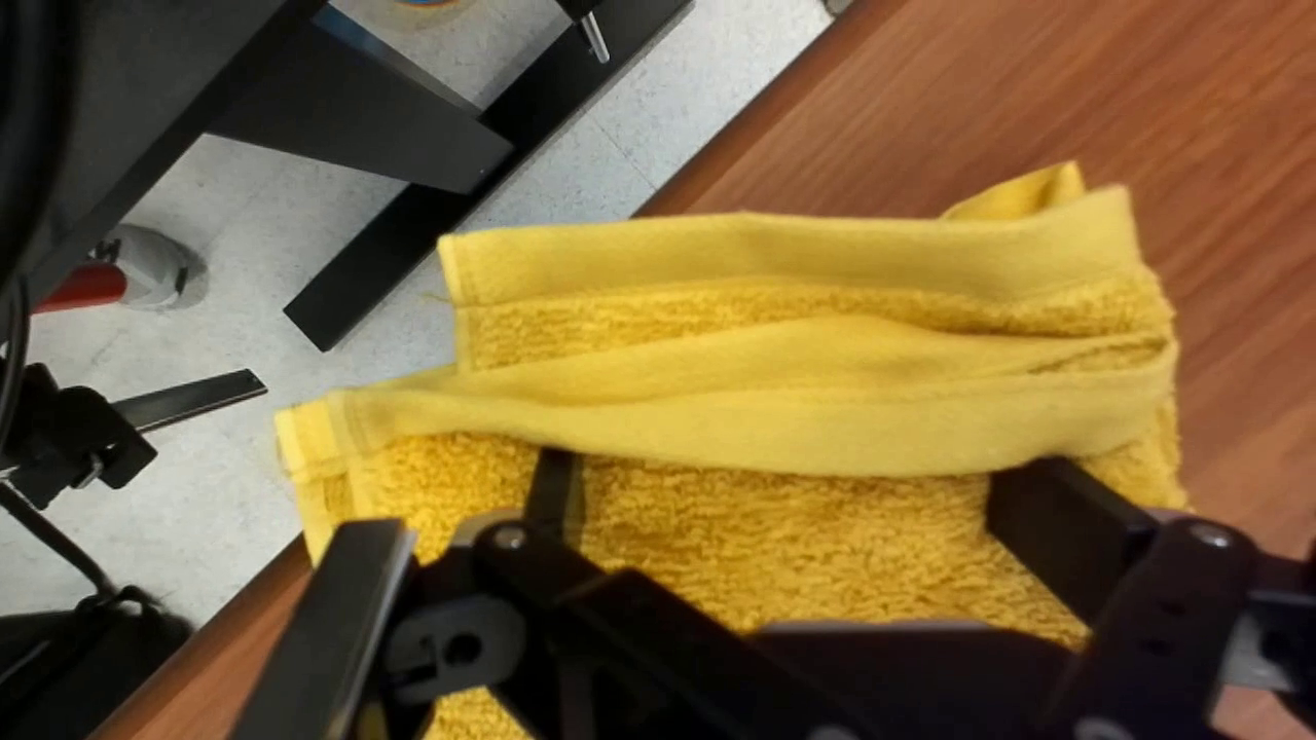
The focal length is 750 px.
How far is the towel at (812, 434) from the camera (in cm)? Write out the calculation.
Physical span ~ 17.2 cm
Edge pixels: (297, 494), (1172, 393)
Span in pixels = sqrt((1172 - 297)**2 + (494 - 393)**2) = 881 px
Depth = focal length * physical span / span in pixels = 750 * 17.2 / 881 = 14.6 cm
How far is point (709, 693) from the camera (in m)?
0.075
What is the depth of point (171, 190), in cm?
89.3
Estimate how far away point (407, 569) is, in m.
0.107
